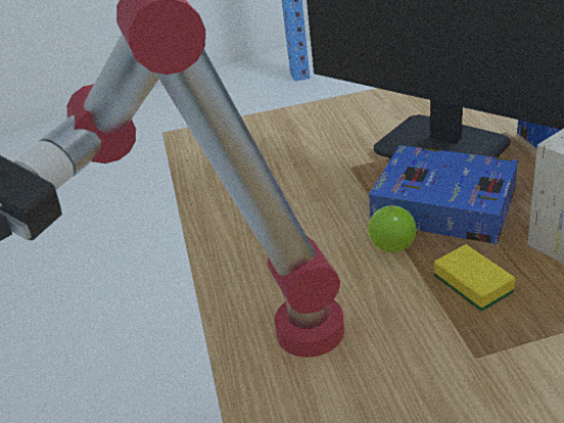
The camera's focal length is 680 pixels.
Please report the distance between the lens and the sponge at (x=474, y=277). [centimeters] Number only.
92.2
How far is point (x=440, y=45) from where the picture was taken in centimeters? Number only.
115.5
camera to point (x=400, y=119) distance pls
[centimeters] Number only.
138.7
please estimate depth for point (x=367, y=93)
[centimeters] Number only.
150.5
How far from point (x=440, y=45) is the sponge at (x=474, y=277) in centimeters? Number only.
44.5
What depth would a depth sensor at the camera report for point (x=513, y=166) in centimeters? Number only.
108.8
i need the depth for point (x=458, y=247)
[centimeters] Number only.
102.2
Point (x=527, y=127) — depth in centimeters? Number only.
124.1
